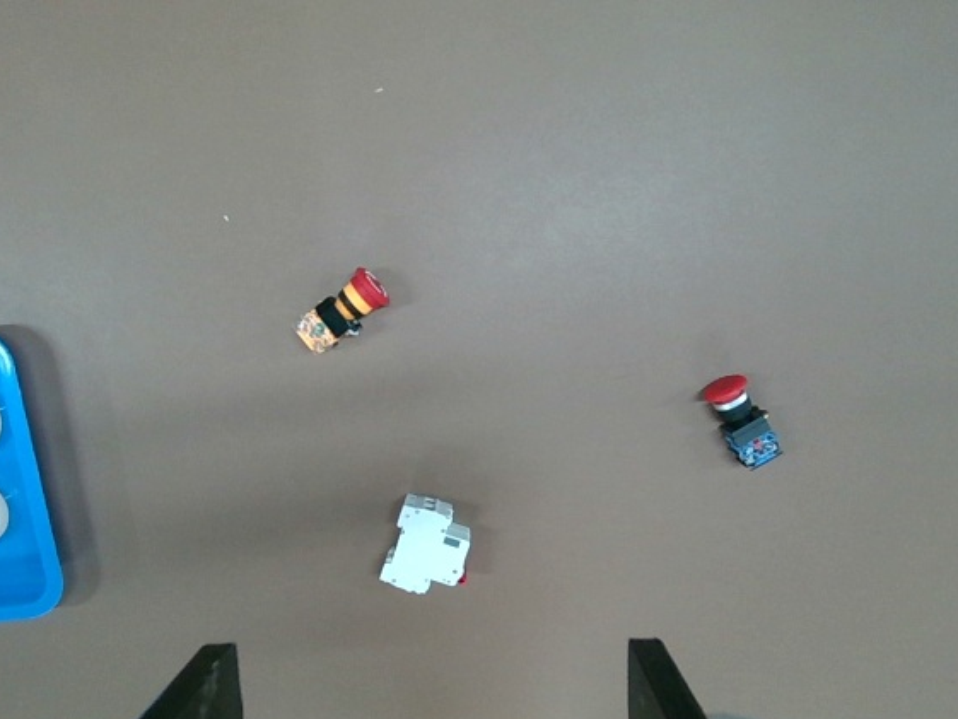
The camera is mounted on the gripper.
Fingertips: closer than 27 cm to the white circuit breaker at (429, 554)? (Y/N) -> N
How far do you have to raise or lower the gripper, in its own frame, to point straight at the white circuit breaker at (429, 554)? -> down 11.0 cm
